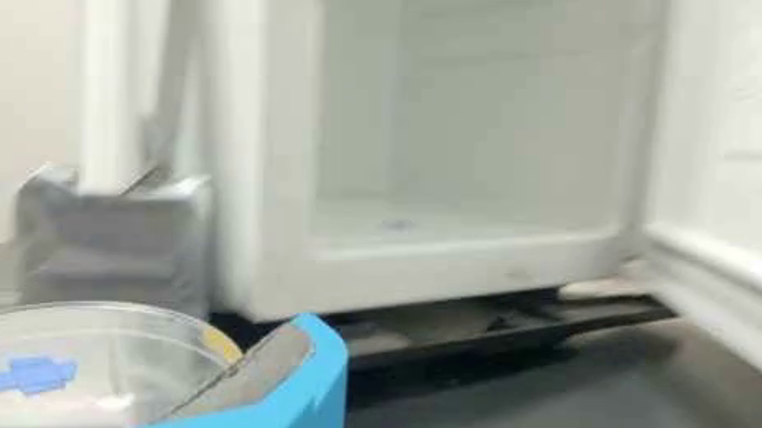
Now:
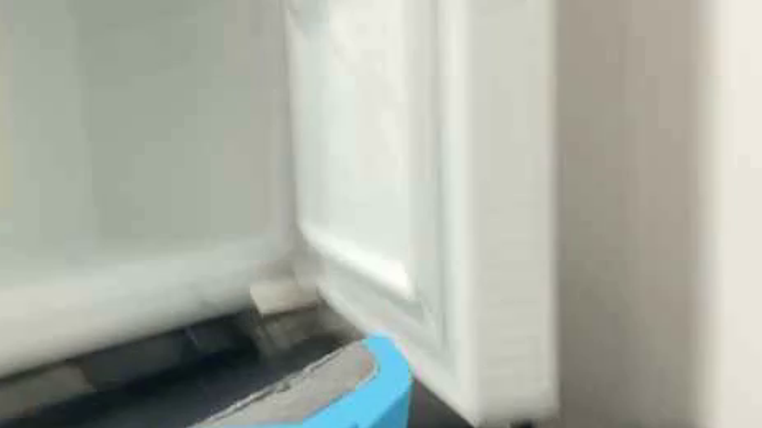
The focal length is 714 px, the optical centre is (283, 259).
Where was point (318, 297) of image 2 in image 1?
[644, 291]
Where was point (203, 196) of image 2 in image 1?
[520, 162]
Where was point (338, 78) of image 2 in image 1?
[754, 42]
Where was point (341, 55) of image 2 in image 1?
out of view
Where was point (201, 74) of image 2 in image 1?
[544, 28]
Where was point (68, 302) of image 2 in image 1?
[393, 257]
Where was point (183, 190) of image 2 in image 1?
[497, 153]
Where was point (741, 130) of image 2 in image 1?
out of view
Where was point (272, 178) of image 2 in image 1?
[613, 151]
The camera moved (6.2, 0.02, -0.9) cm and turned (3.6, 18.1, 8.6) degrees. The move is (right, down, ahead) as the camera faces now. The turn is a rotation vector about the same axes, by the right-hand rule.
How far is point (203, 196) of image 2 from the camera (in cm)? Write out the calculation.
Same point in image 1: (520, 162)
Lens distortion: small
Corrected for the turn = (520, 162) rotated by (-3.6, -18.1, -8.6) degrees = (273, 195)
Shift in x = 273 − 203 = 70 px
Pixels from centre = 273 − 283 = -10 px
Depth = (focal length × move right − pixels from centre × move ahead) / shift = (714 × 6.2 − (-10) × (-0.9)) / 70 = (4426.8 − 9) / 70 = 4417.8 / 70 = 63.1 cm
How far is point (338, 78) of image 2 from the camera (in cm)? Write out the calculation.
Same point in image 1: (754, 42)
Lens distortion: too large to triangulate
Depth by eye ≈ 44.0 cm
